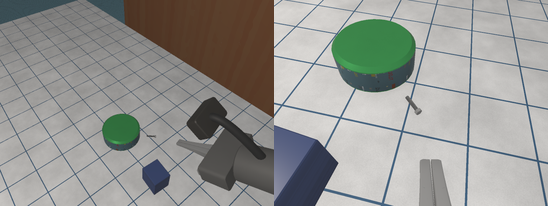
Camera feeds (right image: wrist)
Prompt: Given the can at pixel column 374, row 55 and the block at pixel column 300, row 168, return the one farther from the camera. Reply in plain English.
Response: Of the can at pixel column 374, row 55 and the block at pixel column 300, row 168, the one farther from the camera is the can.

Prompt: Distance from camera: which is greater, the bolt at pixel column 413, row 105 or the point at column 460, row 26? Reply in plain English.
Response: When the bolt at pixel column 413, row 105 and the point at column 460, row 26 are compared by camera distance, the farther is the point at column 460, row 26.

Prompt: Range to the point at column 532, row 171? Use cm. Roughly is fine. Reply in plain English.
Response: The range from the camera to the point at column 532, row 171 is 15 cm.

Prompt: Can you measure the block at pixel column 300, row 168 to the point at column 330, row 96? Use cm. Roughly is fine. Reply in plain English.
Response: Straight-line distance, the block at pixel column 300, row 168 to the point at column 330, row 96: 10 cm.

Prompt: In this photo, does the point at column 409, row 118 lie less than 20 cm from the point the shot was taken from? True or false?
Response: true

